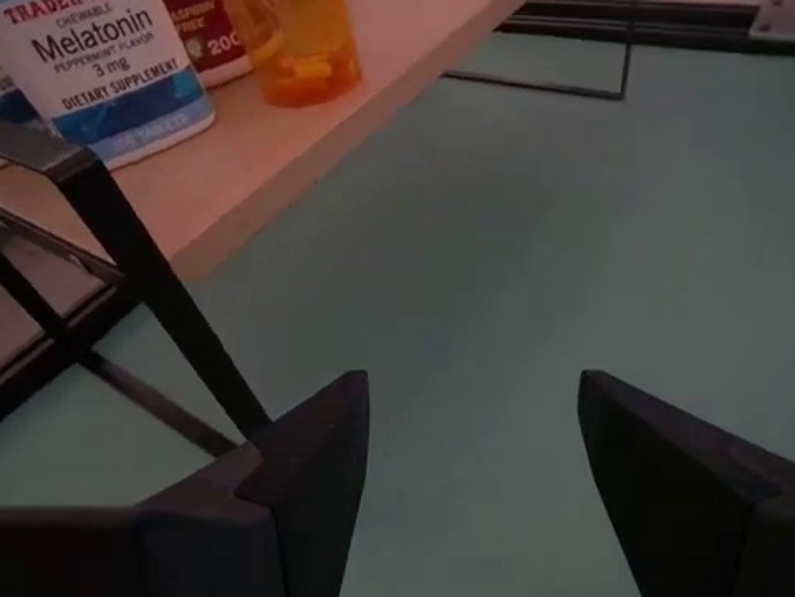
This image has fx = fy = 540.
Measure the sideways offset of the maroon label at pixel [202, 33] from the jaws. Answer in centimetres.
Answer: Left 9.4 cm
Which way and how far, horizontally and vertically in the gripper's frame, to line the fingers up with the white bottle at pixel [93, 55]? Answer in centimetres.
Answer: Left 10.9 cm, then up 7.1 cm
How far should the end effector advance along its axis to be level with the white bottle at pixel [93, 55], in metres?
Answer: 0.075 m
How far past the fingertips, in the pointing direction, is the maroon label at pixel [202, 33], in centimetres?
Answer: 12.3 cm
